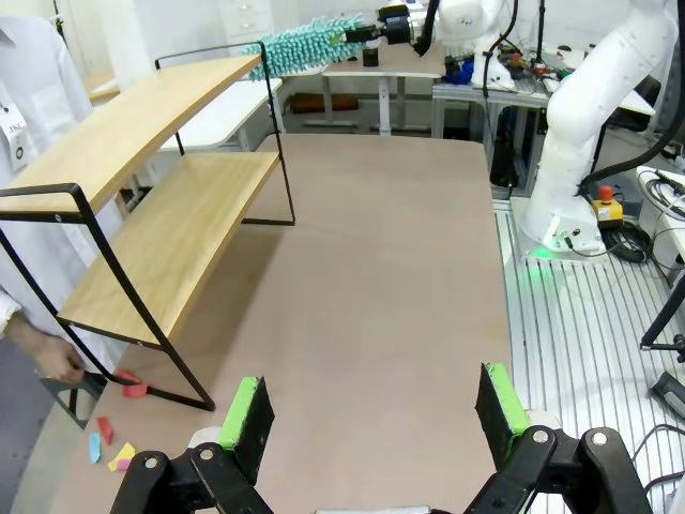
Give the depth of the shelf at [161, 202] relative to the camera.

The z-distance from the camera to the shelf at [161, 202] is 22.7 inches.

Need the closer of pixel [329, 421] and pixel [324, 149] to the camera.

Out of pixel [329, 421] and pixel [324, 149], closest to the camera is pixel [329, 421].

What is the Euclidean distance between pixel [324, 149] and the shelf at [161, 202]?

Taking depth into account, pixel [324, 149] and the shelf at [161, 202] are 20.2 inches apart.

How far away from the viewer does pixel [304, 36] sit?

Looking through the camera, pixel [304, 36] is about 28.8 inches away.

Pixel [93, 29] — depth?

The camera's distance to pixel [93, 29] comes out to 88.7 inches.

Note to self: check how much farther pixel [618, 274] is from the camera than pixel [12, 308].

The additional distance from the camera to pixel [618, 274], beyond pixel [12, 308], is 8.2 inches.

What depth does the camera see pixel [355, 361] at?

From the viewpoint of this photo, pixel [355, 361] is 21.1 inches away.

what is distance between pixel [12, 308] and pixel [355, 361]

In the real scene, pixel [12, 308] and pixel [355, 361] are separated by 26.7 inches, point to point.

